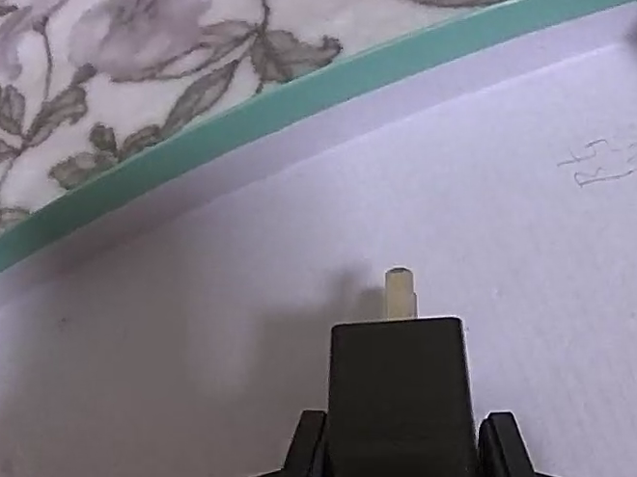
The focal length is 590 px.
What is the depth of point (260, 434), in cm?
15.0
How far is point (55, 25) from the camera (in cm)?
23.2
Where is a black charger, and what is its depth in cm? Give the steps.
Position in the image: (400, 461)
Endpoints: (325, 430), (474, 424)
Apparent size = sqrt((474 - 325)^2 + (430 - 424)^2) = 149 px
Physical size ≈ 2.7 cm
Distance from the camera = focal length * physical size / apparent size = 590 * 2.7 / 149 = 10.7 cm
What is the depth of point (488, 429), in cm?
10.9
